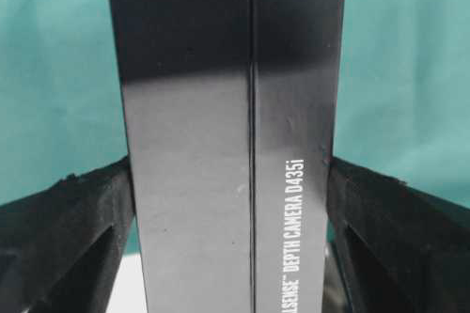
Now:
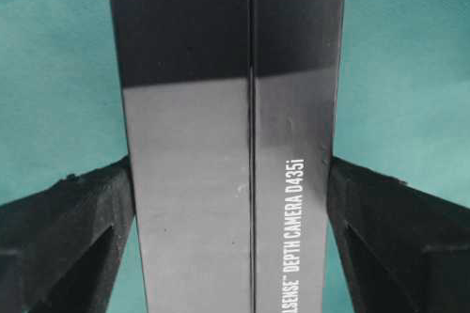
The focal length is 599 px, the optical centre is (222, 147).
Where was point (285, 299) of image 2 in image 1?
moved
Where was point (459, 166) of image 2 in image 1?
[367, 115]
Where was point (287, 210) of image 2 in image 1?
moved
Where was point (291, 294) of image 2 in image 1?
moved
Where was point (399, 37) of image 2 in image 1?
hidden
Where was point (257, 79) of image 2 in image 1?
moved
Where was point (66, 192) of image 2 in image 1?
on the gripper
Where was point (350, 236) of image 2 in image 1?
on the gripper
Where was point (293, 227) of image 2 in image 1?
moved
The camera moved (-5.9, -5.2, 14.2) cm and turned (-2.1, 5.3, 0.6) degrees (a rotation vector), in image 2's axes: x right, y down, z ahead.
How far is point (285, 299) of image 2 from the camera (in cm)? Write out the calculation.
Match in image 1: it moved, so can't triangulate
Depth ≈ 16.7 cm
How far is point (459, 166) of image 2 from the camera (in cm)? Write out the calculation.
Match in image 1: (367, 115)
Lens distortion: small
Corrected for the turn = (367, 115) rotated by (2.1, -5.3, -0.6) degrees = (309, 92)
Parallax in x = 309 - 459 = -150 px
Pixels from centre = 309 - 222 = 87 px
Depth = (focal length * move right - pixels from centre * move ahead) / parallax = (599 * (-5.9) - 87 * 14.2) / (-150) = (-3534.1 - 1235.4) / (-150) = -4769.5 / (-150) = 31.8 cm
